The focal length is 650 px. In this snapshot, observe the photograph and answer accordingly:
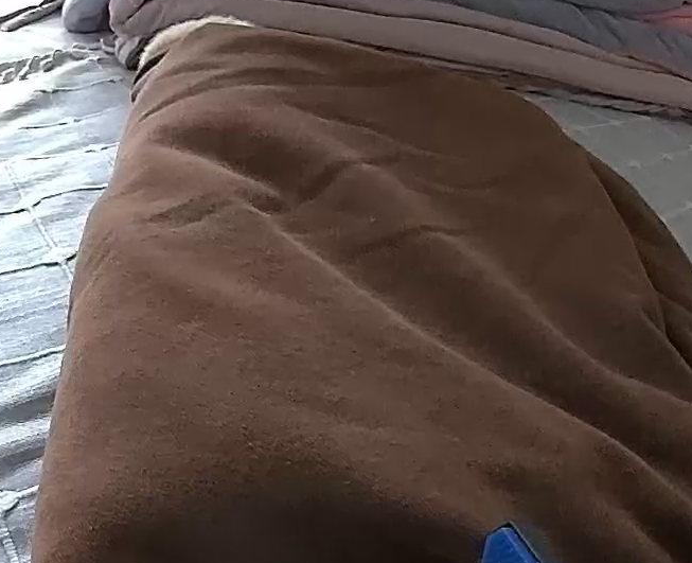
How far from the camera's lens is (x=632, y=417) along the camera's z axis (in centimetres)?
22.0

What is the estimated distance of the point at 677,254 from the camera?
335mm

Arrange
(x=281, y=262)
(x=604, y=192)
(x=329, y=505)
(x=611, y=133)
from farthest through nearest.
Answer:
1. (x=611, y=133)
2. (x=604, y=192)
3. (x=281, y=262)
4. (x=329, y=505)

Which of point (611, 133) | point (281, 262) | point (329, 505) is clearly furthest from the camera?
point (611, 133)

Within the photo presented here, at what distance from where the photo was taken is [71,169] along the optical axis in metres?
0.482

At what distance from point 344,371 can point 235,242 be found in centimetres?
8.0

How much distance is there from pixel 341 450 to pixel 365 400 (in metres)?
0.022

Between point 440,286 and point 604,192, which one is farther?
point 604,192

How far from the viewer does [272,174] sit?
0.306 m

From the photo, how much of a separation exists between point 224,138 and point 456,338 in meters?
0.159

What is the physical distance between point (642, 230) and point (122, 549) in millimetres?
308

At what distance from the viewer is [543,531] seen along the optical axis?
0.587 ft

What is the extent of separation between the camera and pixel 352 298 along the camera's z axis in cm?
24.4

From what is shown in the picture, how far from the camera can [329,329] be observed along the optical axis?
0.748 ft

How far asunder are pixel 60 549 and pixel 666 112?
2.780 ft

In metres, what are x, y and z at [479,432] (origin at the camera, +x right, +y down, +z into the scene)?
(0.043, 0.046, 0.202)

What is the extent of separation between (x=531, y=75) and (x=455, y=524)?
651 millimetres

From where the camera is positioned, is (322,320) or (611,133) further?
(611,133)

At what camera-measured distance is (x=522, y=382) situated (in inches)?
9.06

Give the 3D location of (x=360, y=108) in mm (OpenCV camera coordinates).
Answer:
(11, -96, 359)

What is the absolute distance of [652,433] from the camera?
0.215 meters

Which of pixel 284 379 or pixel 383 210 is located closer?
pixel 284 379

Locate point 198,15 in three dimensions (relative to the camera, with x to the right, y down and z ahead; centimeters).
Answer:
(-14.5, -28.8, 64.9)
